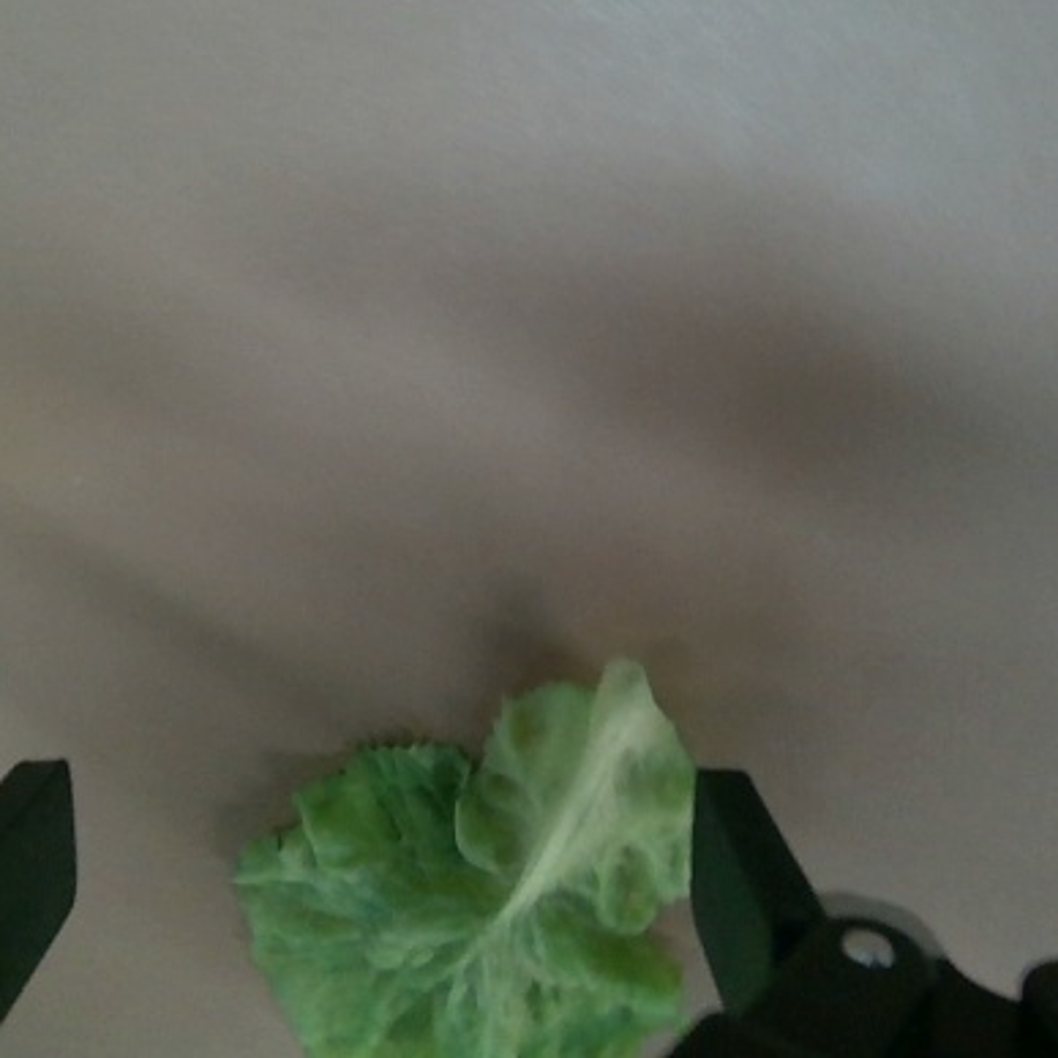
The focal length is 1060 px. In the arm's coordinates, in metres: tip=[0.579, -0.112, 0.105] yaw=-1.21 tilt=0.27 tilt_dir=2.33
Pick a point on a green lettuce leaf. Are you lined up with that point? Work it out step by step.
Green lettuce leaf: at (451, 906)
Spot straight below the gripper: (519, 557)
Error right in the picture ≈ -0.015 m
Error up in the picture ≈ -0.093 m
Picture right, in the arm's axes = (cos(yaw), sin(yaw)) = (cos(-1.21), sin(-1.21)) = (0.353, -0.936)
Picture up, in the arm's axes = (-sin(yaw), cos(yaw)) = (0.936, 0.353)
Move = error right × picture right + error up × picture up = -0.015 × (0.353, -0.936) + (-0.093) × (0.936, 0.353) = (-0.092, -0.019) m
New position = tip + move = (0.579, -0.112) + (-0.092, -0.019) = (0.487, -0.131) m
Length of the move = √((-0.092)² + (-0.019)²) = 0.094 m
Lined up (within 0.02 m)? 0.094 ≥ 0.02, so no
